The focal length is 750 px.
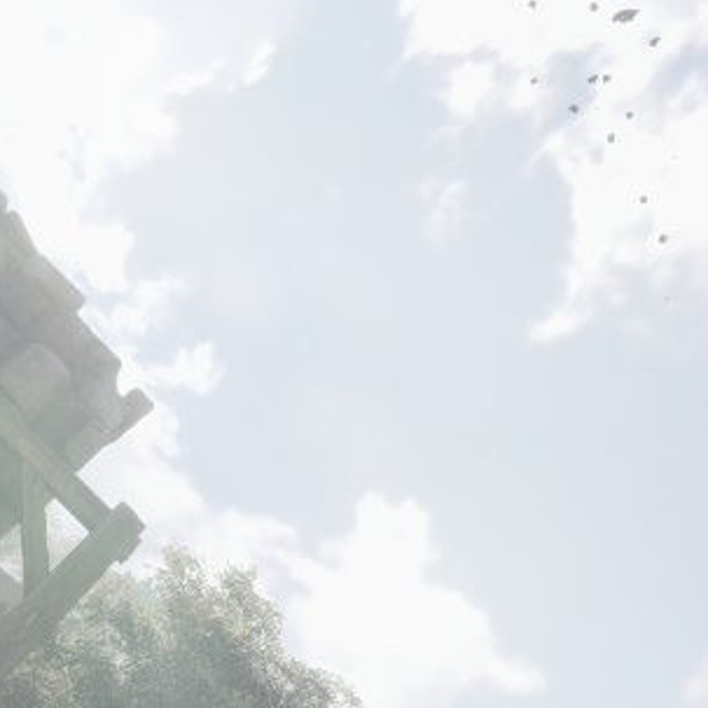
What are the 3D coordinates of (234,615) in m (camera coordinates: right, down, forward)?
(-2.40, 5.05, 14.26)

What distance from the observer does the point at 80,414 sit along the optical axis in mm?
7587

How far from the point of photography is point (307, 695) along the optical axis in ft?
59.0

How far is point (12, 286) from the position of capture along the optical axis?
761cm

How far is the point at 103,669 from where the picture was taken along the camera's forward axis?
657 inches

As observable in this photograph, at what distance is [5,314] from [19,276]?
461 millimetres

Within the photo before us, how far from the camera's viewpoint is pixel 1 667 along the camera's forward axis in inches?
189

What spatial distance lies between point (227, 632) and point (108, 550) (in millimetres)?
10374

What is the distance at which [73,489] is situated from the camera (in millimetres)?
5486

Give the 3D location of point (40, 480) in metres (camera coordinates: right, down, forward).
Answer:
(-2.38, 0.95, 5.40)

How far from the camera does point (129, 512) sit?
18.3ft

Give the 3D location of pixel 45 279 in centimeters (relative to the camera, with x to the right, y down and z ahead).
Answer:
(-338, -81, 779)

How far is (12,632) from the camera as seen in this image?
16.1 feet

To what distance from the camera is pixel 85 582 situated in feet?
17.2

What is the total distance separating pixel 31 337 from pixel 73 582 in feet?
10.7
